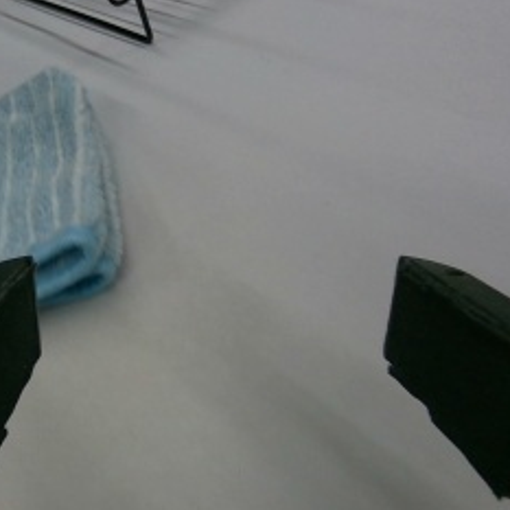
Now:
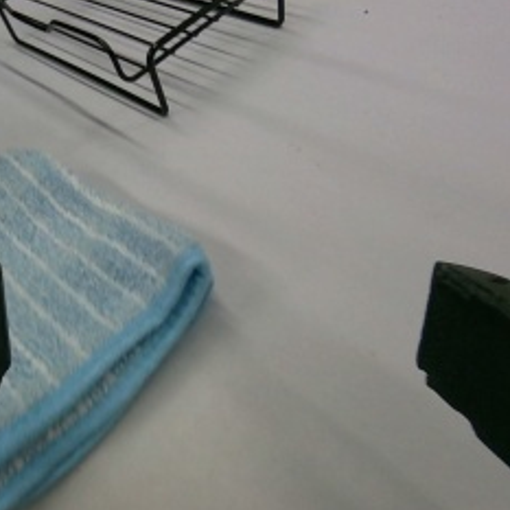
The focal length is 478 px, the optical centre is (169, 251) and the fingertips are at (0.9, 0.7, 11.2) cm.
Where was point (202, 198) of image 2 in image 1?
[181, 101]
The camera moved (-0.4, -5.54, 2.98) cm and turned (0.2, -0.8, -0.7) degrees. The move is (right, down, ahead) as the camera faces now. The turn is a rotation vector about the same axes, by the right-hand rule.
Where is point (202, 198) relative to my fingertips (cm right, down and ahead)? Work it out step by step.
In image 1: (181, 101)
Lens distortion: small
With the camera's turn undone = (181, 101) rotated by (-0.2, 0.8, 0.7) degrees = (189, 103)
Shift in y = 103 - 198 = -95 px
Pixels from centre = 103 - 251 = -148 px
Depth = (focal length * move down - pixels from centre * move ahead) / shift = (478 * (-5.54) - (-148) * 2.98) / (-95) = (-2648.12 - (-441.04)) / (-95) = -2207.08 / (-95) = 23.2 cm
Right of the camera = (x - centre x) * depth / focal length = (202 - 169) * 23.2 / 478 = 1.6 cm
Down from the camera = (y - centre y) * depth / focal length = (198 - 251) * 23.2 / 478 = -2.6 cm
Offset = (right, down, depth) - fingertips = (1.6, -2.6, 23.2) - (0.9, 0.7, 11.2) = (0.7, -3.3, 12.0) cm
If I closed now, would that point be between the fingertips? no
